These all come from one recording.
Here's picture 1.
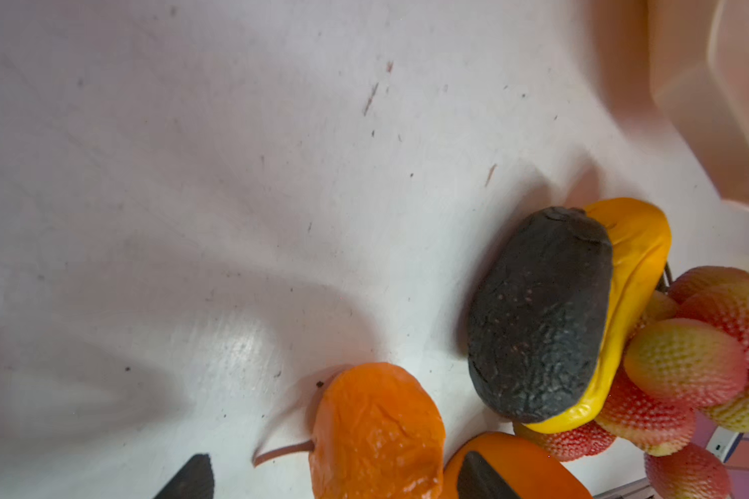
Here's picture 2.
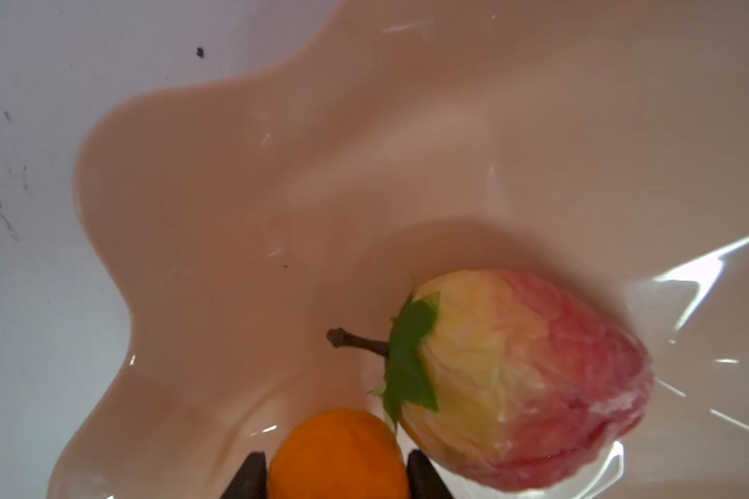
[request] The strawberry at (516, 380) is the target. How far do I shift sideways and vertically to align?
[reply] Right by 1.6 inches; up by 1.5 inches
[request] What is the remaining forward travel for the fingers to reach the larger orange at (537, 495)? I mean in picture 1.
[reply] Approximately 1.7 inches
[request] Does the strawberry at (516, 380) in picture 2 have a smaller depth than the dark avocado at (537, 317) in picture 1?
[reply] Yes
